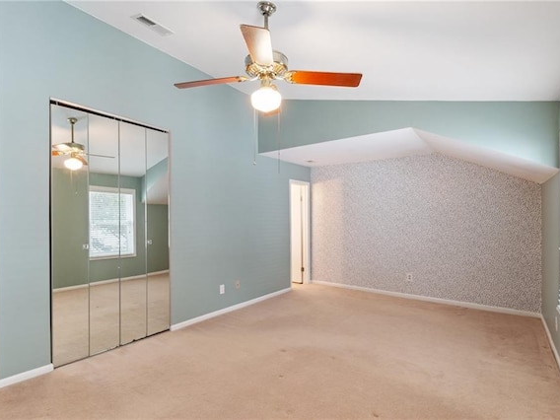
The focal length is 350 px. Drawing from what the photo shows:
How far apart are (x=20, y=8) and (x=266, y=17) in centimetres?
195

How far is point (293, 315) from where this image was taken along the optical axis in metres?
4.51

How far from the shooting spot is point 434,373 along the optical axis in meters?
2.87

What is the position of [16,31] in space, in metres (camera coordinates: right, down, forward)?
(-2.04, -1.38, 2.64)

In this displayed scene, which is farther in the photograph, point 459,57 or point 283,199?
point 283,199

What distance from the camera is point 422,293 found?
541 cm

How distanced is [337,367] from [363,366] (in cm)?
22

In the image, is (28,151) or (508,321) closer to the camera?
(28,151)

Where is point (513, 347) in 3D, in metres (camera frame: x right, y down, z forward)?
(2.26, 1.34, 3.44)

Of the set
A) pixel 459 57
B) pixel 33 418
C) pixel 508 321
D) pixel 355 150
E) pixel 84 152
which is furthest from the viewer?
pixel 355 150

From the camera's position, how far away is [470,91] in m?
3.31

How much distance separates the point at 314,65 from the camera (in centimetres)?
331

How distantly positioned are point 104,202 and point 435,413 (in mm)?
3177

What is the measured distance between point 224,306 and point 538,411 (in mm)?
3282

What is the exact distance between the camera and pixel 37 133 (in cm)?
278

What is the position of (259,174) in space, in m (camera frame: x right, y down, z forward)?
(-0.31, -0.54, 5.25)

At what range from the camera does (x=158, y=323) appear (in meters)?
3.73

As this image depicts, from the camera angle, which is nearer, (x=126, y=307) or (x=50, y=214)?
(x=50, y=214)

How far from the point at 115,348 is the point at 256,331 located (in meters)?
1.42

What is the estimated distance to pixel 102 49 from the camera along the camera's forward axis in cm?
320

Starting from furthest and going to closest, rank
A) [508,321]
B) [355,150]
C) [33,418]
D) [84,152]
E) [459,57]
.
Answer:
[355,150] → [508,321] → [84,152] → [459,57] → [33,418]

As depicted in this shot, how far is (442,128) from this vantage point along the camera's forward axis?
382cm

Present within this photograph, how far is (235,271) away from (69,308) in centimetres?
215
